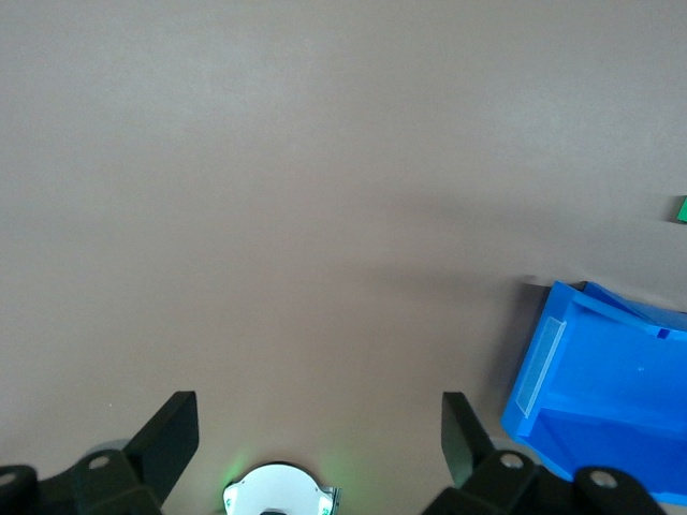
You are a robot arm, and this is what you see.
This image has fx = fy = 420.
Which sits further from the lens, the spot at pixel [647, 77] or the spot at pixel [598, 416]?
the spot at pixel [598, 416]

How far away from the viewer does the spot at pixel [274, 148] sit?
0.537m

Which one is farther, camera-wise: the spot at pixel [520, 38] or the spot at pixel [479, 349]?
the spot at pixel [479, 349]

